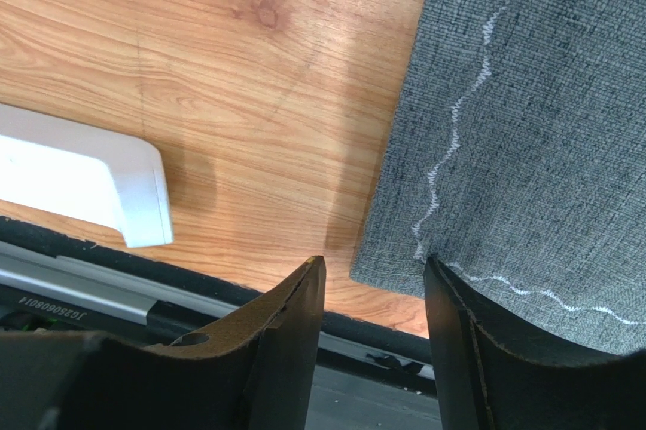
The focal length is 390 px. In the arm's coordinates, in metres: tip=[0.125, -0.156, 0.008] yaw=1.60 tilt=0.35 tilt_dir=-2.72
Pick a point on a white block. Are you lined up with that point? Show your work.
White block: pixel (78, 180)
Where the gripper would land: (377, 257)
Gap right in the picture ~ -0.097 m
Gap up in the picture ~ 0.037 m
Picture right, in the arm's axes = (cos(yaw), sin(yaw)) = (cos(1.60), sin(1.60)) = (-0.029, 1.000)
Picture up, in the arm's axes = (-sin(yaw), cos(yaw)) = (-1.000, -0.029)
Move = gap right * picture right + gap up * picture up = -0.097 * (-0.029, 1.000) + 0.037 * (-1.000, -0.029) = (-0.034, -0.098) m
New position = tip + move = (0.125, -0.156) + (-0.034, -0.098) = (0.091, -0.254) m
Length of the move = sqrt((-0.034)**2 + (-0.098)**2) = 0.104 m
Lined up (within 0.02 m)? 0.104 >= 0.02, so no
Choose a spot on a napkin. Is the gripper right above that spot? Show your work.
Napkin: pixel (573, 153)
Where the gripper would land: (377, 257)
Gap right in the picture ~ 0.061 m
Gap up in the picture ~ 0.049 m
Picture right, in the arm's axes = (cos(yaw), sin(yaw)) = (cos(1.60), sin(1.60)) = (-0.029, 1.000)
Picture up, in the arm's axes = (-sin(yaw), cos(yaw)) = (-1.000, -0.029)
Move = gap right * picture right + gap up * picture up = 0.061 * (-0.029, 1.000) + 0.049 * (-1.000, -0.029) = (-0.051, 0.060) m
New position = tip + move = (0.125, -0.156) + (-0.051, 0.060) = (0.074, -0.096) m
Length of the move = sqrt((-0.051)**2 + 0.060**2) = 0.079 m
Lined up (within 0.02 m)? 0.079 >= 0.02, so no
